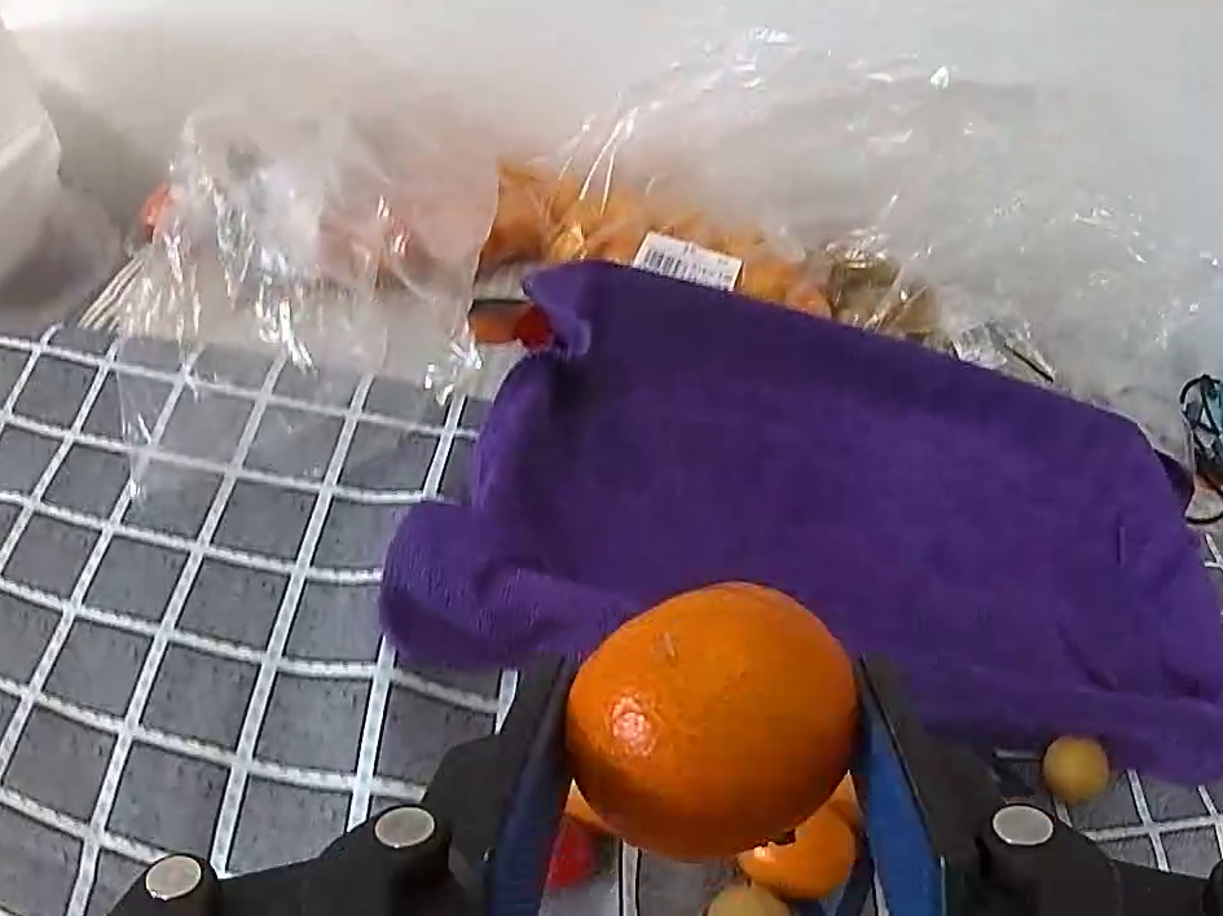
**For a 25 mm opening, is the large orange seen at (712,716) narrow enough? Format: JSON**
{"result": false}

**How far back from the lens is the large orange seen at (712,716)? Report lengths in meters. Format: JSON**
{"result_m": 0.096}

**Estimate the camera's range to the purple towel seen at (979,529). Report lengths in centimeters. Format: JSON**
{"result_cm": 36.5}

